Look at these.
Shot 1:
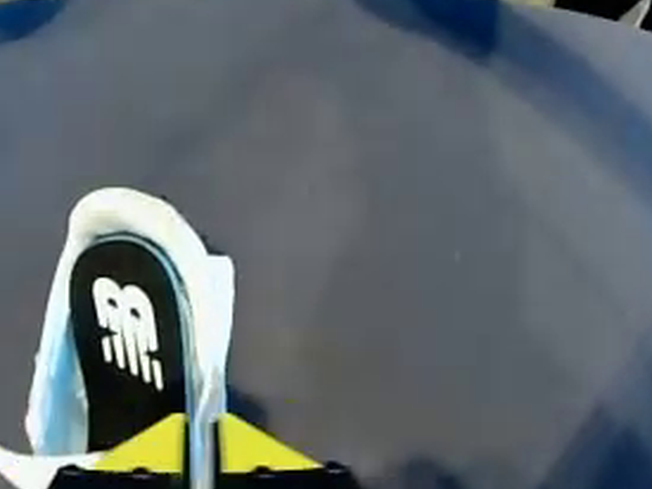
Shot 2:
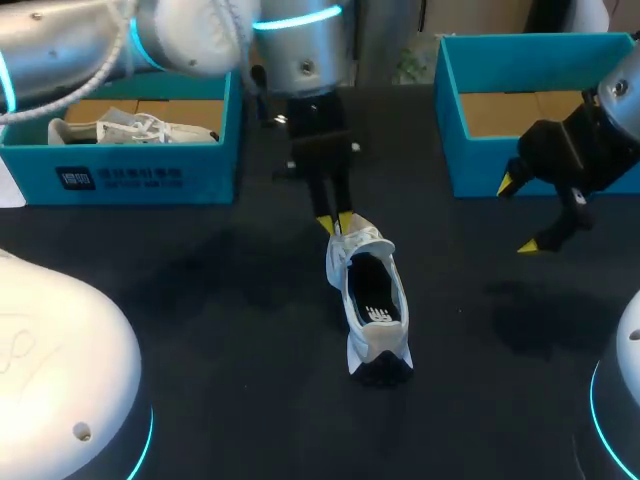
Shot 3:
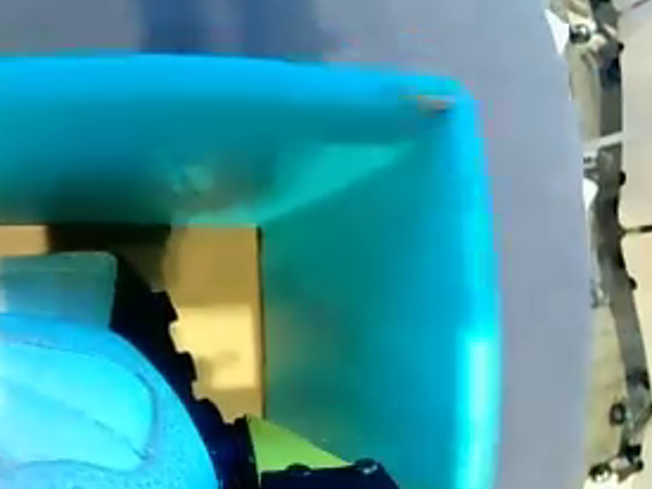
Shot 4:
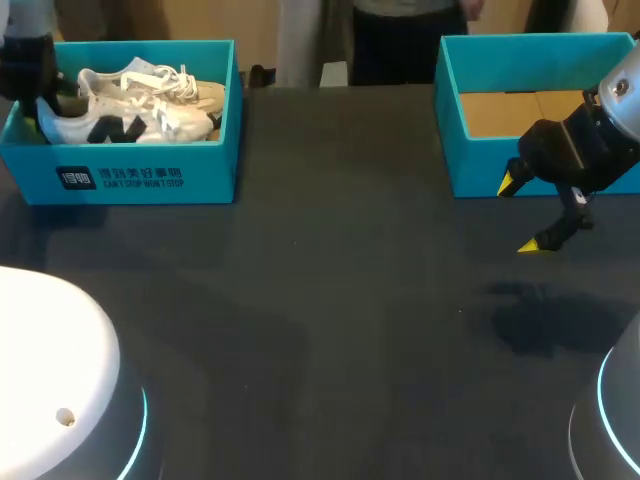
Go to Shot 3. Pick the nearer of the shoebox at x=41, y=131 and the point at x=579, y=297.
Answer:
The shoebox at x=41, y=131 is closer.
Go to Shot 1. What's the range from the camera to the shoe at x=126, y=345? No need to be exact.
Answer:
Looks like 233 millimetres.
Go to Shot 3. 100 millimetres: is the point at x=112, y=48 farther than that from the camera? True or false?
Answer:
true
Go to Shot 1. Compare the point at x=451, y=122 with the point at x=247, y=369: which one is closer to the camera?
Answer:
the point at x=247, y=369
